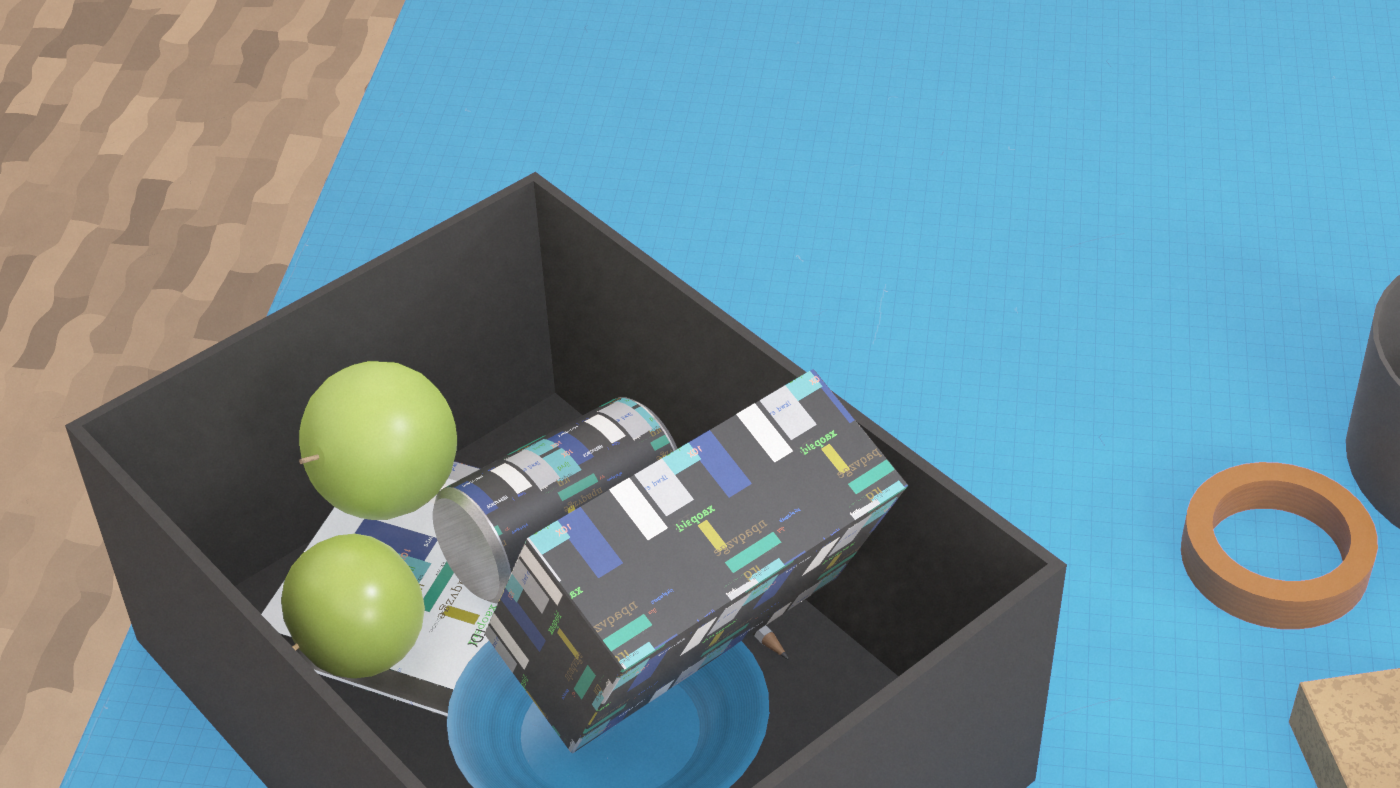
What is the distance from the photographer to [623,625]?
2.990ft

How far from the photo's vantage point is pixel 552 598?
0.925 metres

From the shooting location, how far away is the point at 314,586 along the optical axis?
1.025 metres

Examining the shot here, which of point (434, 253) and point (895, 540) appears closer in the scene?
point (895, 540)

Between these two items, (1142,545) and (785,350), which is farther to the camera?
(785,350)

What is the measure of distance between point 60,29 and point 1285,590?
215.8cm

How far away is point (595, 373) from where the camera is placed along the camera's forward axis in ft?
4.091

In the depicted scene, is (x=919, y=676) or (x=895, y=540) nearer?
(x=919, y=676)

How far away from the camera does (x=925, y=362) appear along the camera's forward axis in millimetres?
1320

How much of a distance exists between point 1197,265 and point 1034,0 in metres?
0.319

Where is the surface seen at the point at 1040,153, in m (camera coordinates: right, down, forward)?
(0.238, -0.168, 1.468)

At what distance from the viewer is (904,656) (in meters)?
1.123

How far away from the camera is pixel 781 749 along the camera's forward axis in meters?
1.107

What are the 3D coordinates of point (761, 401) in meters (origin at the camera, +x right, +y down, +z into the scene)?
(0.029, 0.004, 0.986)

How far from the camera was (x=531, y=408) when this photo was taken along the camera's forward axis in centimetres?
129.5

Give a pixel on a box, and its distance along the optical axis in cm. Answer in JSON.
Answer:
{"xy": [689, 557], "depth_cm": 93.6}

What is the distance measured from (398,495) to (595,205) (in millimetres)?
433

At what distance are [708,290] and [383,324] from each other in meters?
0.277
